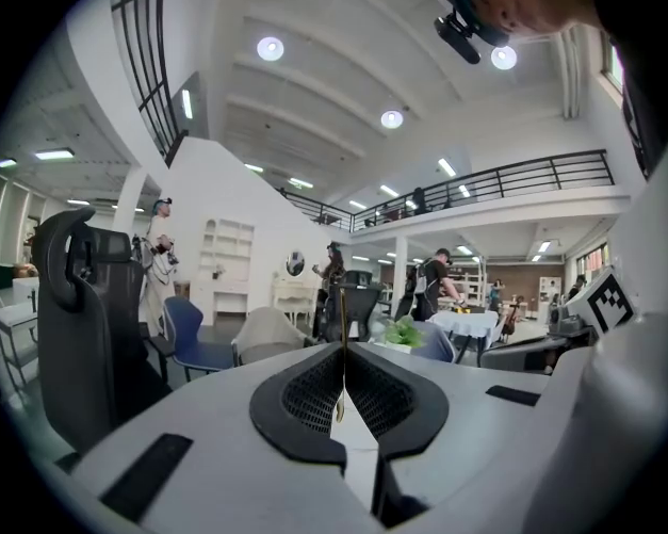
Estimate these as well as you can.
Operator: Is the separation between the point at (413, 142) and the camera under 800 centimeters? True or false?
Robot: true
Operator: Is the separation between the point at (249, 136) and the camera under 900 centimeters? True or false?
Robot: true
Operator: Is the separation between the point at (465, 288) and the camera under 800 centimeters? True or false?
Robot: true
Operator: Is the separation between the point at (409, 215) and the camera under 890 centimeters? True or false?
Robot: true
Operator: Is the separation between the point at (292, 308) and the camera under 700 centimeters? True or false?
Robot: true
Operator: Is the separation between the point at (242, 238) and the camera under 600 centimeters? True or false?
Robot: true
